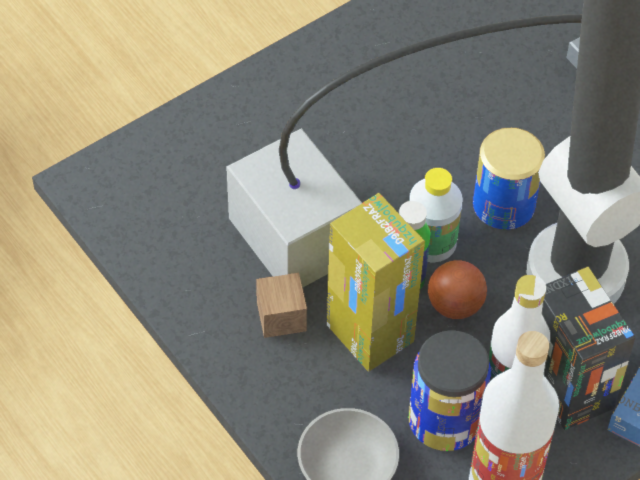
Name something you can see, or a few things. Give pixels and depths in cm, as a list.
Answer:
- can [508, 178]: 212.4 cm
- bowl [348, 447]: 204.5 cm

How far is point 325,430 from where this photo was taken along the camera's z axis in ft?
6.713

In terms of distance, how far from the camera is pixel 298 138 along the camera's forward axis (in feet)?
7.053

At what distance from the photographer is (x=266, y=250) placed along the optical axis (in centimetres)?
214.5

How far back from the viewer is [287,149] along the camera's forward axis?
7.024ft

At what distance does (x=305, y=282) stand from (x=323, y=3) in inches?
52.84

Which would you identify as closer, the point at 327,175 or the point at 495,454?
the point at 495,454

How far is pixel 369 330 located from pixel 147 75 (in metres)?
1.385

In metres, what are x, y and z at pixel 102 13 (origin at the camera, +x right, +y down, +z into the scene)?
(-0.395, -0.411, 3.389)

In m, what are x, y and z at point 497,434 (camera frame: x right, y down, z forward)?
(0.177, 0.194, 1.865)

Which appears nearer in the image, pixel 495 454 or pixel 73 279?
pixel 495 454

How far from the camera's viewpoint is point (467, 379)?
194.6 cm

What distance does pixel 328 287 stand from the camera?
2068 mm

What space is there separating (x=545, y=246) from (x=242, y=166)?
1.187ft

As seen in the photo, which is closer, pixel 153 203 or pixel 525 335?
pixel 525 335

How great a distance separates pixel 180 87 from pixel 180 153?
1.043 meters

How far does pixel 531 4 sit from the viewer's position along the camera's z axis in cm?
241.0

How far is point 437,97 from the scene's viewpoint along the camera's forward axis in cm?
232.3
